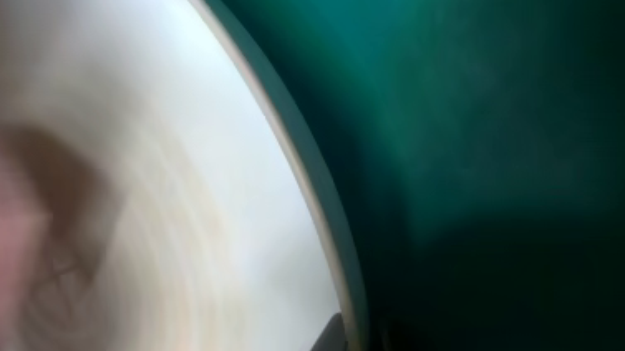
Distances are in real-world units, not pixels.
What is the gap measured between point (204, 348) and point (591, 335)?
0.082 meters

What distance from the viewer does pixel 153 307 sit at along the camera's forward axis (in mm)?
133

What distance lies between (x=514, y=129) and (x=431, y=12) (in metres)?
0.023

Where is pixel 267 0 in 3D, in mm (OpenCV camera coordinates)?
(-8, -32, 99)

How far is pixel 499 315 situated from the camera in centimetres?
9.1

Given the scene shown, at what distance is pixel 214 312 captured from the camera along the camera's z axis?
0.123m

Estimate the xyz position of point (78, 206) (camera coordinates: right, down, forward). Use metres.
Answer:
(-0.056, 0.007, 0.136)

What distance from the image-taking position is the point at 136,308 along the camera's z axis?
5.37 inches

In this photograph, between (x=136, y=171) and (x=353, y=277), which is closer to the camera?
(x=353, y=277)

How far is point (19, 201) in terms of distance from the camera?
0.421 ft

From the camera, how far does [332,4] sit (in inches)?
3.64

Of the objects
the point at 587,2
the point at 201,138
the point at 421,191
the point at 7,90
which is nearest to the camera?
the point at 587,2

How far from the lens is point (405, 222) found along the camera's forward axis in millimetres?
95

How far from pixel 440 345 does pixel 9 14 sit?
121mm

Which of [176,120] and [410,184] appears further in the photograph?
[176,120]

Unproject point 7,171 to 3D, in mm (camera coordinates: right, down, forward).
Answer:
(-71, -1, 133)

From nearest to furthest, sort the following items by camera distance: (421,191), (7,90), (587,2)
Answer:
(587,2) < (421,191) < (7,90)

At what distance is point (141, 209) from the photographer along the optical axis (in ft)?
0.420

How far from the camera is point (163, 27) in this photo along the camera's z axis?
11.0 cm

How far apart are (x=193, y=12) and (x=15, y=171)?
2.49 inches

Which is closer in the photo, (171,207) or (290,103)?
(290,103)

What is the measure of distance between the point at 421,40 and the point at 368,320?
5.2cm
